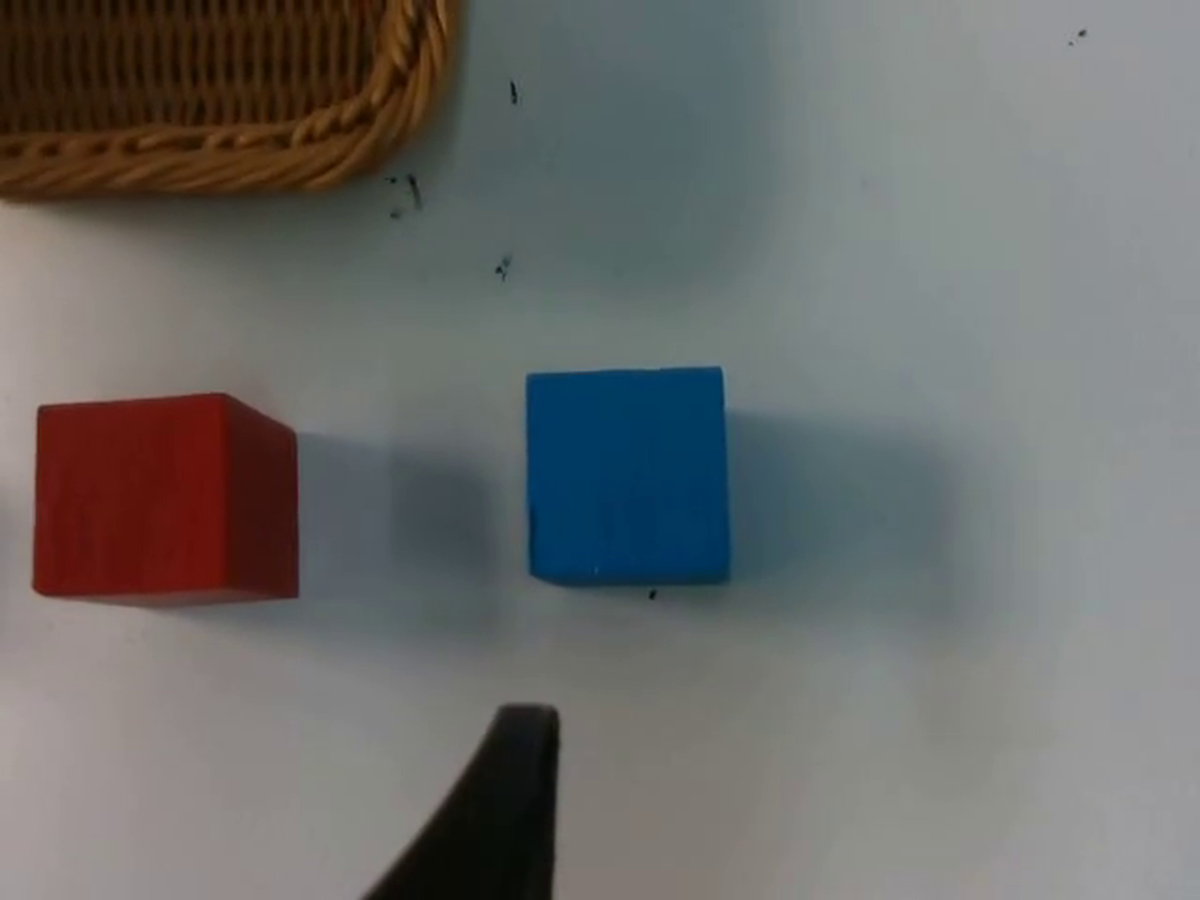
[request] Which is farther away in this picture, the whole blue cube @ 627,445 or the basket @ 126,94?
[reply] I think the basket.
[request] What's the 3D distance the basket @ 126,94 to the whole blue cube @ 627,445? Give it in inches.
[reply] The distance is about 8.0 in.
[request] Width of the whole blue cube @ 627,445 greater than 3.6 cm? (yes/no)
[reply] yes
